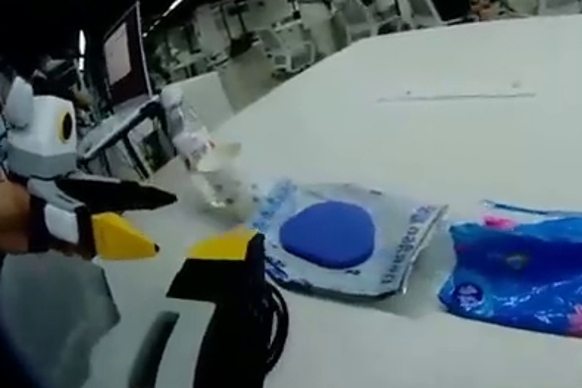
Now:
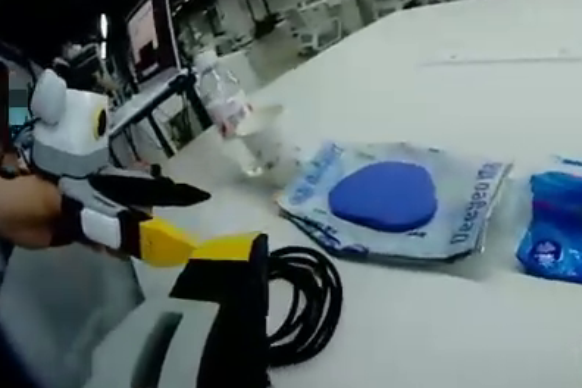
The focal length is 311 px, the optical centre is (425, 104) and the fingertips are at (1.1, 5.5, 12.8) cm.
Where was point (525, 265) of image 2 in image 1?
[447, 306]
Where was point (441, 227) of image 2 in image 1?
[375, 266]
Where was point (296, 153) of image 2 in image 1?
[253, 190]
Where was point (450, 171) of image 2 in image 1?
[389, 213]
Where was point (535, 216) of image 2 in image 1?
[459, 261]
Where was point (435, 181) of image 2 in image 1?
[375, 222]
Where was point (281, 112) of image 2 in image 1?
[239, 151]
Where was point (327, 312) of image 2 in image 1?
[275, 336]
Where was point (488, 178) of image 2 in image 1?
[419, 222]
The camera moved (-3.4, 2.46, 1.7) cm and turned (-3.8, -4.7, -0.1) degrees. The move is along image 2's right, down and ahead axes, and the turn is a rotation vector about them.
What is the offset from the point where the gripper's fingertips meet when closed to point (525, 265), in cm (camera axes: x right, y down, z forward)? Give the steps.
Match in image 1: (447, 306)
Lens distortion: too large to triangulate
Depth by eye: about 17.6 cm
Right of the camera: about 6.5 cm
Down from the camera: about 10.5 cm
Offset = (right, down, depth) - fingertips = (6.5, 10.5, 17.6) - (1.1, 5.5, 12.8) = (5.4, 5.0, 4.8) cm
Between the fingers? no
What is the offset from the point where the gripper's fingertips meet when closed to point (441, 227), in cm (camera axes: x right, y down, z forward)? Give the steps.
Match in image 1: (375, 266)
Lens distortion: too large to triangulate
Depth by eye: about 21.8 cm
Right of the camera: about 1.2 cm
Down from the camera: about 9.1 cm
Offset = (right, down, depth) - fingertips = (1.2, 9.1, 21.8) - (1.1, 5.5, 12.8) = (0.1, 3.6, 9.0) cm
Between the fingers? no
